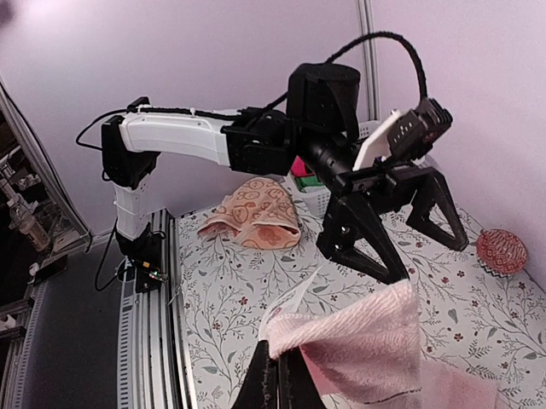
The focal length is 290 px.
- Depth to the spot at (51, 325), please. I need it in centimeters.
- 58.9 centimeters
- The spot at (150, 87) — depth? I need it in centimeters.
- 67.0 centimeters
- Calculate the distance from the spot at (407, 347) to the spot at (428, 204). I need it in centimeters.
- 20.9 centimeters
- Give me the depth of the spot at (389, 233). I need it in centimeters.
- 62.9 centimeters
- Does the spot at (457, 78) appear deeper in the image than the spot at (428, 204)?
- yes
- Of the two, the spot at (316, 131) and the spot at (407, 347), which one is farther back?
- the spot at (316, 131)
